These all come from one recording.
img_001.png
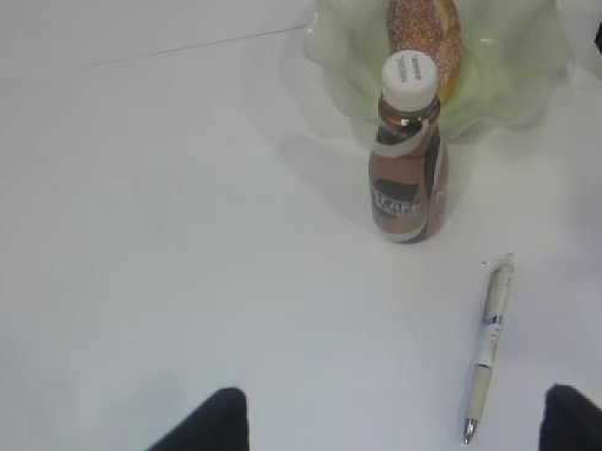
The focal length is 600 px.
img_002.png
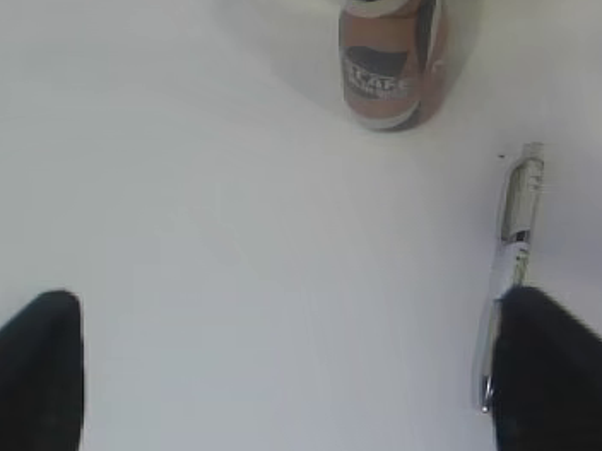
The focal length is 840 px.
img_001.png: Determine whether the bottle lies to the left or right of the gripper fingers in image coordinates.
right
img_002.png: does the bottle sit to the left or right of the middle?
right
